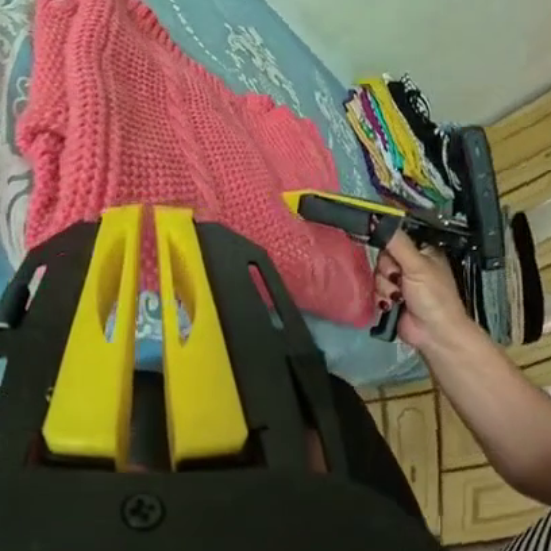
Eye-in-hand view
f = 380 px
### the spot at column 443, row 166 further from lens than the spot at column 15, row 155
True or false?
True

### Is the spot at column 373, row 130 further back in the scene than the spot at column 327, row 288? True or false?
True

### Need depth of the spot at column 83, row 49 from the camera. [cm] Reply in plain English.
The camera is 24.0cm from the spot at column 83, row 49.

### In this picture, how far from the camera is the spot at column 101, row 180 in cm? Reply in plain English.
Somewhere near 20.8cm.

